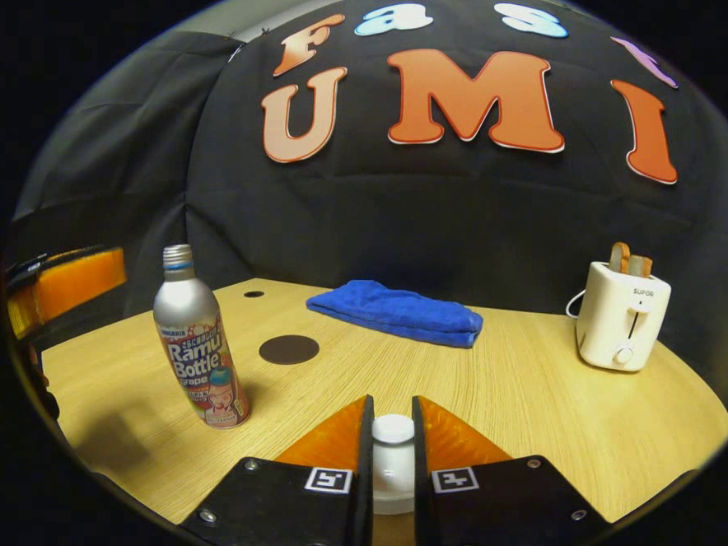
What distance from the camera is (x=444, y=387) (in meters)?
0.283

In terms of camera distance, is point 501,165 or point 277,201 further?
point 277,201

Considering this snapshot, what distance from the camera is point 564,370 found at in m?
0.271

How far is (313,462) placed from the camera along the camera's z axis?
0.077 m

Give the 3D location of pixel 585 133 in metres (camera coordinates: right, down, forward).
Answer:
(0.402, -0.310, 0.293)

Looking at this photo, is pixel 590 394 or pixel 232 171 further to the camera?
pixel 232 171

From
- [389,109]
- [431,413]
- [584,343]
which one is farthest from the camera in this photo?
[389,109]

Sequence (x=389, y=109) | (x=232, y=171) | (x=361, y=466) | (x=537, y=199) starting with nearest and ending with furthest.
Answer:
1. (x=361, y=466)
2. (x=537, y=199)
3. (x=389, y=109)
4. (x=232, y=171)

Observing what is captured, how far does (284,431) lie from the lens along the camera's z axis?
0.211 meters

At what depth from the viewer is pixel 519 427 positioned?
19.0cm

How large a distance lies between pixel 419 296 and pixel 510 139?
0.419 metres

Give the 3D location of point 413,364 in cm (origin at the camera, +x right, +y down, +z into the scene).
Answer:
(6.8, 14.5, 34.4)

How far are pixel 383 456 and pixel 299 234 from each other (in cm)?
63.3

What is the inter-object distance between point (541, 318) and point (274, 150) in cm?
79.2

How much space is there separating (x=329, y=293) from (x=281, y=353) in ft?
0.692

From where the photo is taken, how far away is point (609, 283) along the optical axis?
0.776ft

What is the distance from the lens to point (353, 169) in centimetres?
54.1

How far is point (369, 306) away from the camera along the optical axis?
1.669 feet

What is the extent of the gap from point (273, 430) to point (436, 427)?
192 millimetres

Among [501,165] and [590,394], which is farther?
[501,165]

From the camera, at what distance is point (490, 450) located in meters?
0.075

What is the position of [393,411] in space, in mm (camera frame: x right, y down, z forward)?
(28, 167, 245)

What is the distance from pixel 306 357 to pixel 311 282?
0.365 m
